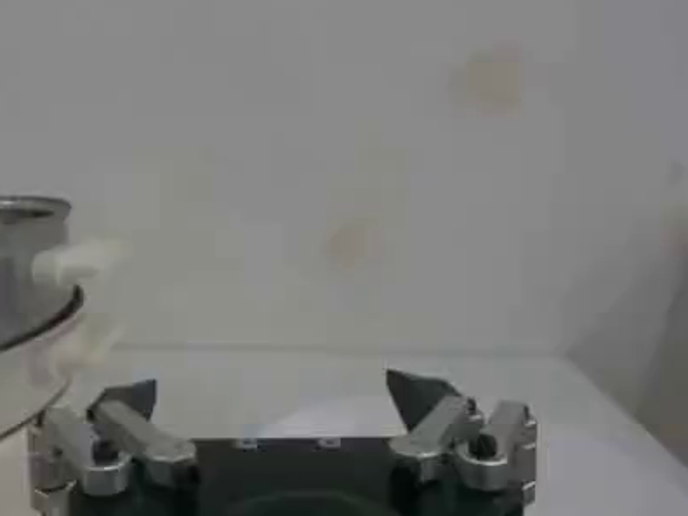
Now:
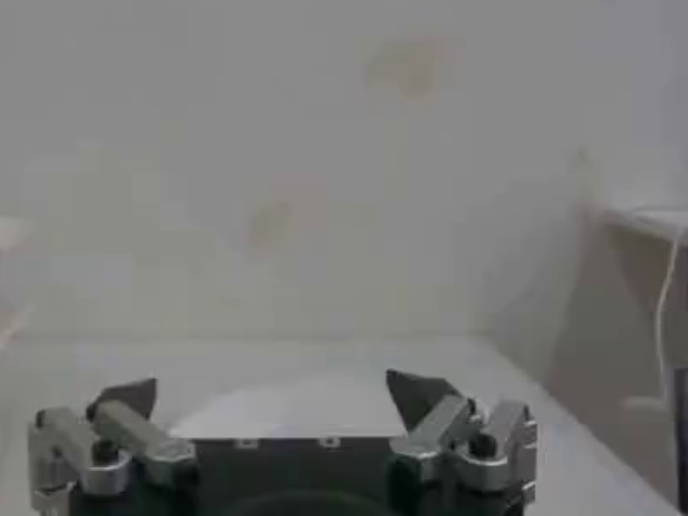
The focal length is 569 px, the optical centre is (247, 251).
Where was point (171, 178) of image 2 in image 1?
[248, 194]
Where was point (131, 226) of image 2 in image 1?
[209, 241]
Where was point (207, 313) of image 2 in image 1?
[281, 327]
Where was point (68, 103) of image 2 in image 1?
[152, 123]
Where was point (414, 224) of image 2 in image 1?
[494, 243]
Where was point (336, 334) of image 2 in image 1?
[410, 352]
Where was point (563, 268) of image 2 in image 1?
[657, 290]
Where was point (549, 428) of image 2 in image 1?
[639, 463]
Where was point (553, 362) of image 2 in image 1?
[644, 389]
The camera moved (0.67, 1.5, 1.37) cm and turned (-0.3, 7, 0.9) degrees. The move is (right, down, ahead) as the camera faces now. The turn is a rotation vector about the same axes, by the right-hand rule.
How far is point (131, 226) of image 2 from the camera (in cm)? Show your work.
In image 1: (209, 241)
Lens distortion: small
With the camera's turn undone = (209, 241) rotated by (0.3, -7, -0.9) degrees = (138, 239)
Shift in y = 239 − 226 = 13 px
Pixels from centre = 239 − 251 = -12 px
Depth = (focal length × move down − pixels from centre × move ahead) ÷ shift = (569 × 1.5 − (-12) × 1.37) ÷ 13 = (853.5 − (-16.44)) ÷ 13 = 869.94 ÷ 13 = 66.9 cm
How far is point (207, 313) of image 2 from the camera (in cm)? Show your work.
In image 1: (281, 327)
Lens distortion: small
With the camera's turn undone = (281, 327) rotated by (0.3, -7, -0.9) degrees = (213, 324)
Shift in y = 324 − 313 = 11 px
Pixels from centre = 324 − 251 = 73 px
Depth = (focal length × move down − pixels from centre × move ahead) ÷ shift = (569 × 1.5 − 73 × 1.37) ÷ 11 = (853.5 − 100.01) ÷ 11 = 753.49 ÷ 11 = 68.5 cm
